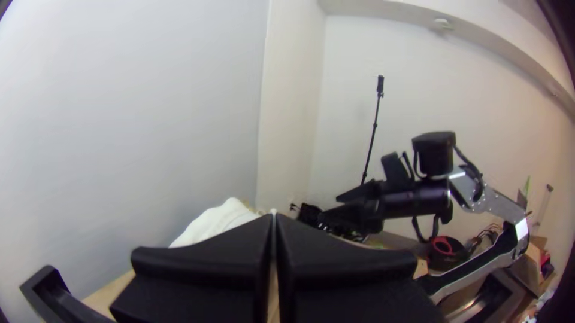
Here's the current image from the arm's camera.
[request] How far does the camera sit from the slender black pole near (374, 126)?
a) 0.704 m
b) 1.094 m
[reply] b
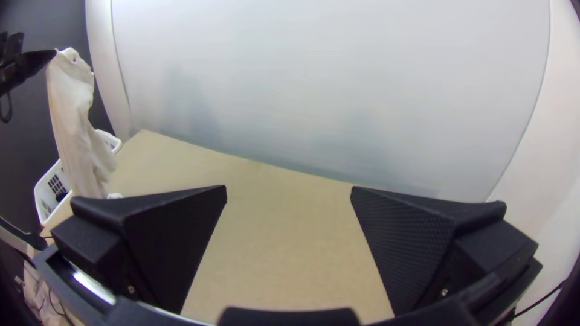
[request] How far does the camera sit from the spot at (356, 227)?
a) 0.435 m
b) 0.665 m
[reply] a
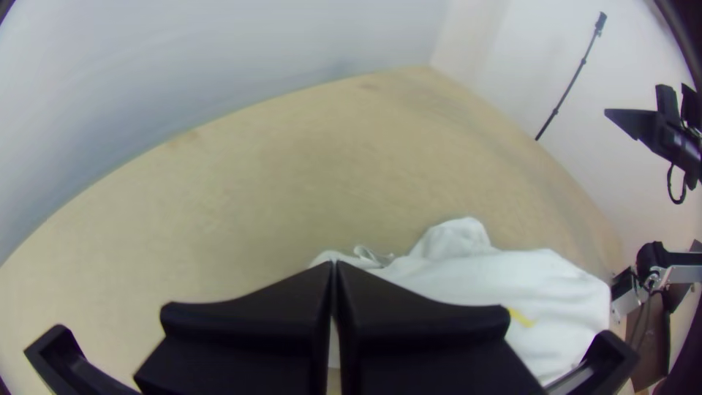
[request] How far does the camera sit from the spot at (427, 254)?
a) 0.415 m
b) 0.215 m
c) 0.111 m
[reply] b
